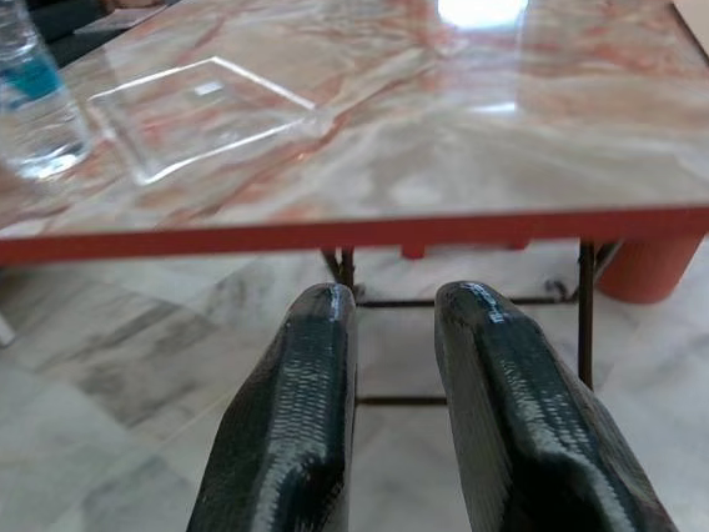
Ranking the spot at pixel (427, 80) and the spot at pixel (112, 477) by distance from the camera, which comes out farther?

the spot at pixel (112, 477)

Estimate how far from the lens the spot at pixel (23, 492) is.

96.1 centimetres

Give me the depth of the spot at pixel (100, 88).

47.8 centimetres

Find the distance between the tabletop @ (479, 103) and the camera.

33.5 centimetres

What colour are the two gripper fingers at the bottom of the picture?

The gripper fingers are black.

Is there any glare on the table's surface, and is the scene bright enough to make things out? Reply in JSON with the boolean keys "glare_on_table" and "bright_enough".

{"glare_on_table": true, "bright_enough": true}

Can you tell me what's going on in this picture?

Two dark, textured gripper fingers point toward a shiny marble-patterned table holding a clear square tray and a plastic bottle, with a pale marble-look floor below.

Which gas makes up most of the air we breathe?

Nitrogen

